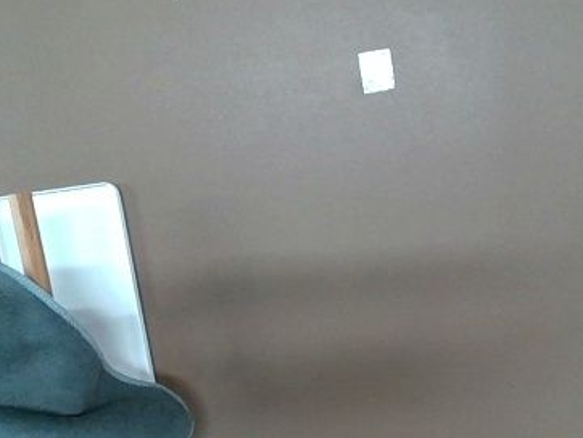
**Question:** Range to the surface at 89,355 in millimetres? Roughly is fine. Write numbers in words.
**Answer:** Four hundred twenty-eight millimetres

**Question:** In three-dimensional space, how far apart are the surface at 574,372 and the surface at 89,355 in millimetres? Roughly is fine. Write numbers in words.
**Answer:** Three hundred seventy-seven millimetres

**Question:** What distance separates the surface at 453,280 from the camera in millimetres? Roughly is fine. Write numbers in words.
**Answer:** Four hundred ninety-five millimetres

**Question:** Camera-to-surface at 21,181 range in millimetres? Roughly is fine. Write numbers in words.
**Answer:** Five hundred sixteen millimetres

**Question:** Report the depth value at the surface at 574,372. Report lengths in millimetres. Roughly is fine. Write numbers in words.
**Answer:** Four hundred ninety-three millimetres

